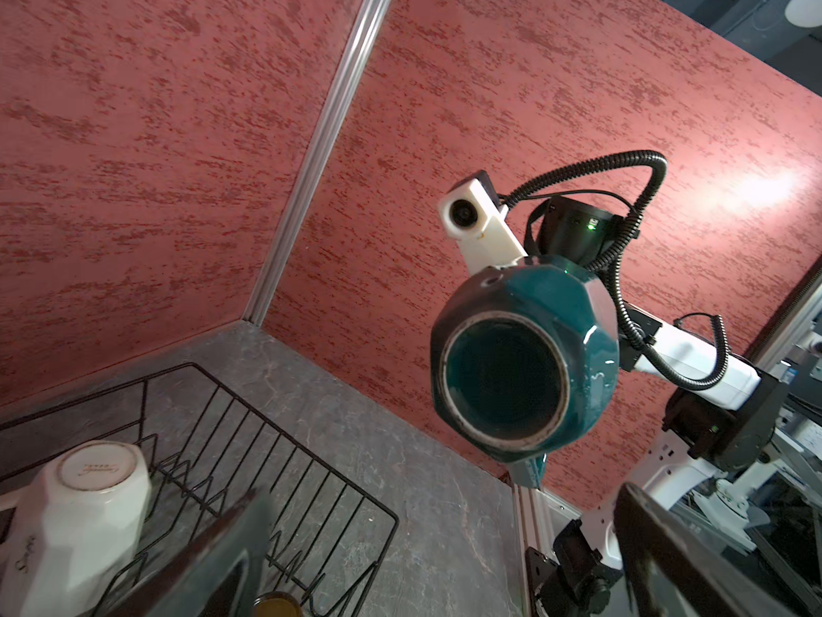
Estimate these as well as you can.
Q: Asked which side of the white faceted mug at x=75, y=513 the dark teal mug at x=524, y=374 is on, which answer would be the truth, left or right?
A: right
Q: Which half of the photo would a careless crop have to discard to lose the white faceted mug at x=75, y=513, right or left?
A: left
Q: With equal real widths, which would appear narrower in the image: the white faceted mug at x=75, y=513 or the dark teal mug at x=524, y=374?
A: the white faceted mug
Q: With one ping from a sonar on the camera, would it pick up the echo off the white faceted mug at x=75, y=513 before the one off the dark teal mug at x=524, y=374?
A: no
